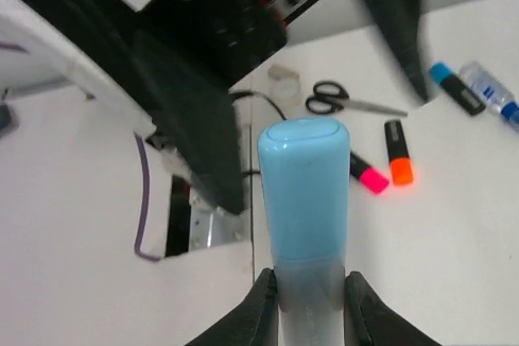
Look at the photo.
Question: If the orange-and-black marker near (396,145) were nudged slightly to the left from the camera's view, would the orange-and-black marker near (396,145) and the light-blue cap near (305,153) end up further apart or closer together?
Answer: closer together

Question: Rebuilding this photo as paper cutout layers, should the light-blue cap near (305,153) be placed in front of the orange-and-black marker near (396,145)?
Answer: yes

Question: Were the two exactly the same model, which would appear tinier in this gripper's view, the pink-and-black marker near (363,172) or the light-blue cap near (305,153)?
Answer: the pink-and-black marker

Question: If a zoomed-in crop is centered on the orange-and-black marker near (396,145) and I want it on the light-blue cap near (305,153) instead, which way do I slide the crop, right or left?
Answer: left

